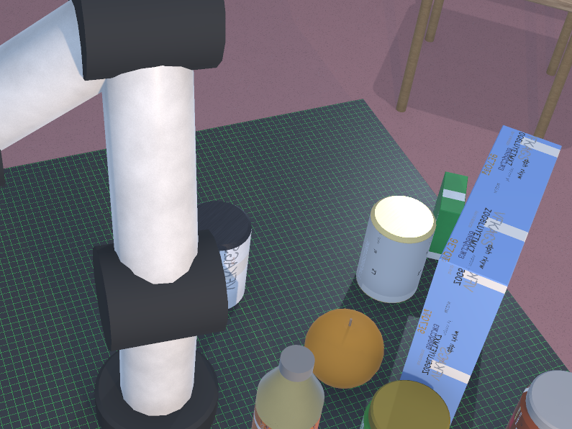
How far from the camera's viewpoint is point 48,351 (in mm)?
1004

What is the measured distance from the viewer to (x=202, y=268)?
0.811 meters

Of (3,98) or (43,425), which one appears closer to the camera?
(3,98)

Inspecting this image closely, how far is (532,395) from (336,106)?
0.595 metres

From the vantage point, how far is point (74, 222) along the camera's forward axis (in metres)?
1.140

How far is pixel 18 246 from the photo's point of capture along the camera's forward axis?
3.622 feet

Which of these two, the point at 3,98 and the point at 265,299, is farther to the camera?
the point at 265,299

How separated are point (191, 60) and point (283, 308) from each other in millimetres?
440

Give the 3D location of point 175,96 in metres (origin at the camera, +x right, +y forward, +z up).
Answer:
(-0.085, 0.722, 0.090)

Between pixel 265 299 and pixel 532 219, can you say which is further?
pixel 265 299

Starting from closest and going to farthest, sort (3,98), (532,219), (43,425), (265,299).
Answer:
(3,98)
(532,219)
(43,425)
(265,299)

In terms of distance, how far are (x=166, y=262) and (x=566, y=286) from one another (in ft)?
5.369

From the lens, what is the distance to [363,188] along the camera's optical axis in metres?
1.240

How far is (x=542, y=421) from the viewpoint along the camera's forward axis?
869 mm

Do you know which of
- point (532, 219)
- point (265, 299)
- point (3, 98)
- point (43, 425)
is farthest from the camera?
point (265, 299)

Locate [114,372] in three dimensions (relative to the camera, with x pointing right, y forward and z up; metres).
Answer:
(-0.172, 0.952, -0.159)

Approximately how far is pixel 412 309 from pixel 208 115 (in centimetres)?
152.9

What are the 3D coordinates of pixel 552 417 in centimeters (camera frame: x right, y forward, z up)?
(24.6, 87.1, -18.7)

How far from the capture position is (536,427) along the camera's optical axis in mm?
881

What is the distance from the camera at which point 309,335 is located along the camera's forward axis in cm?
98.8

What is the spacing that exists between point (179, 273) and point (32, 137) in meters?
1.710

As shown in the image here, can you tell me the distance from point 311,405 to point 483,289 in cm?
18.9

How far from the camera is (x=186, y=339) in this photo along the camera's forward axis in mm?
858
